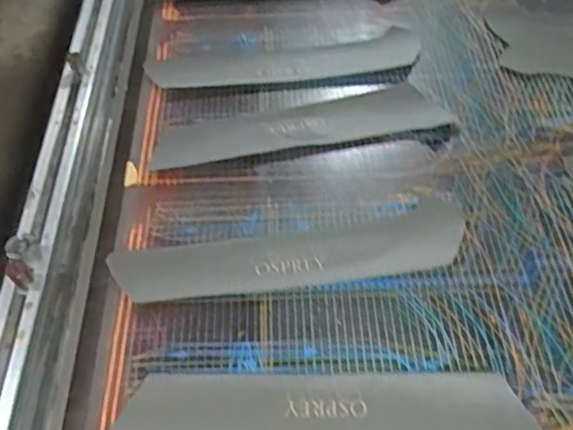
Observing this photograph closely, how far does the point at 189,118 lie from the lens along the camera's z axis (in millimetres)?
930

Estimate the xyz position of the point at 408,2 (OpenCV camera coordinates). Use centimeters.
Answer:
(24.1, -41.9, 115.3)

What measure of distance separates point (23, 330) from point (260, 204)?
34.1 cm

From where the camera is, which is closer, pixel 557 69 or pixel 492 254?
pixel 492 254

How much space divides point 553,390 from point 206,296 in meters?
0.421

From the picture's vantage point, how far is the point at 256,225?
795 mm

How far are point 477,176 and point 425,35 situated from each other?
0.356 m

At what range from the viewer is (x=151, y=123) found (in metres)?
0.928

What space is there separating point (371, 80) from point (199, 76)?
0.958ft

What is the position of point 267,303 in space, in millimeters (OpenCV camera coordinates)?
(-24, 110, 725)

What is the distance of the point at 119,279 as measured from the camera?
2.422 feet

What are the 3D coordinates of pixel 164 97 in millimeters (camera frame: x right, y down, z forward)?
(-200, -192, 951)

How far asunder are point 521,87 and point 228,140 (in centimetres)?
50.8

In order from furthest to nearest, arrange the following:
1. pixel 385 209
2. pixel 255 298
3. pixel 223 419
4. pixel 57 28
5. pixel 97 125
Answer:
pixel 57 28, pixel 97 125, pixel 385 209, pixel 255 298, pixel 223 419

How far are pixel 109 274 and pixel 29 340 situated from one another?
12.2 centimetres

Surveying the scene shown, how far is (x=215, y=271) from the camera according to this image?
2.451 feet

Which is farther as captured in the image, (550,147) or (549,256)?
(550,147)

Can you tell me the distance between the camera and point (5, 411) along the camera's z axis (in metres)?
0.629

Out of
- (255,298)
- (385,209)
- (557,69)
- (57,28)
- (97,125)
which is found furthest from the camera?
(57,28)

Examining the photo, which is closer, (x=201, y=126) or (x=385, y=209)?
(x=385, y=209)

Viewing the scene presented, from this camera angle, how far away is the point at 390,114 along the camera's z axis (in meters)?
0.931

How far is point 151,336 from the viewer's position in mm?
695

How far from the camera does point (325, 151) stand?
88.8 cm
